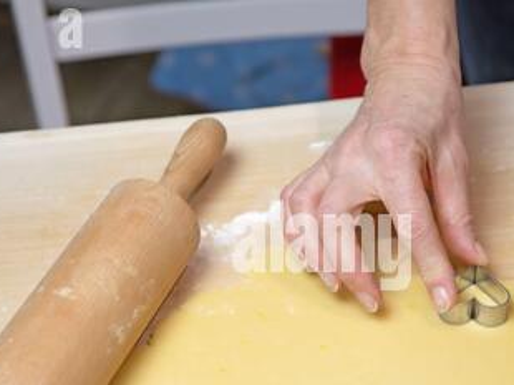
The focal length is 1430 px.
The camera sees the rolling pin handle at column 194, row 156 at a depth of 1002 mm.
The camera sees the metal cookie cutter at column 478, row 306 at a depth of 920 mm.
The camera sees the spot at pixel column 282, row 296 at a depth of 952 mm.
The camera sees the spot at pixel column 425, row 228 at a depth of 923 mm.
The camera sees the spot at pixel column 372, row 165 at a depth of 945 mm.
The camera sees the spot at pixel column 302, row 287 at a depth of 958 mm.
